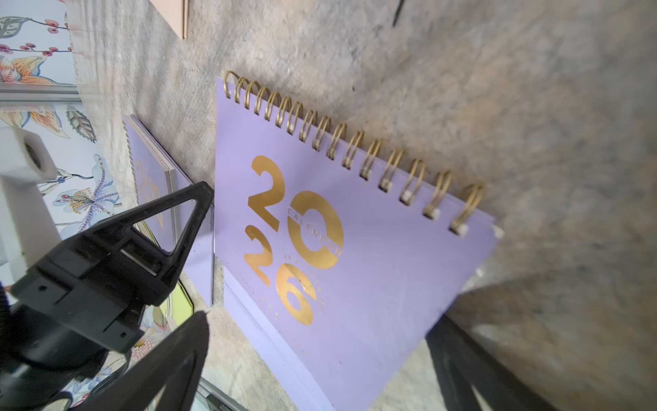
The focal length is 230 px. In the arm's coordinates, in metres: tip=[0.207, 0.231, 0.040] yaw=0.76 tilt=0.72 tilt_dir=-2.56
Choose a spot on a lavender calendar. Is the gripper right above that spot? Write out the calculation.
Lavender calendar: at (350, 264)
Spot straight below the gripper: (347, 302)
Gap right in the image: about -0.001 m
Gap up in the image: about 0.019 m
Image right, in the arm's axes = (cos(yaw), sin(yaw)) = (cos(0.76), sin(0.76)) = (0.725, 0.689)
Image up, in the arm's axes = (-sin(yaw), cos(yaw)) = (-0.689, 0.725)
Move = gap right * image right + gap up * image up = -0.001 * (0.725, 0.689) + 0.019 * (-0.689, 0.725) = (-0.014, 0.013) m
Goal = tip + move = (0.207, 0.231) + (-0.014, 0.013) = (0.193, 0.244) m
Length of the move = sqrt((-0.014)^2 + 0.013^2) = 0.019 m
Lined up (within 0.02 m)? 0.019 < 0.02, so yes
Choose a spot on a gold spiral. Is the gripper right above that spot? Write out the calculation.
Gold spiral: at (354, 141)
Spot straight below the gripper: (347, 302)
Gap right in the image: about -0.007 m (measured in the arm's xy plane; from this camera angle, the point appears right of the landing spot)
Gap up in the image: about 0.068 m
Image right, in the arm's axes = (cos(yaw), sin(yaw)) = (cos(0.76), sin(0.76)) = (0.725, 0.689)
Image up, in the arm's axes = (-sin(yaw), cos(yaw)) = (-0.689, 0.725)
Move = gap right * image right + gap up * image up = -0.007 * (0.725, 0.689) + 0.068 * (-0.689, 0.725) = (-0.052, 0.044) m
Goal = tip + move = (0.207, 0.231) + (-0.052, 0.044) = (0.155, 0.275) m
Length of the move = sqrt((-0.052)^2 + 0.044^2) = 0.068 m
Lined up (within 0.02 m)? 0.068 >= 0.02, so no
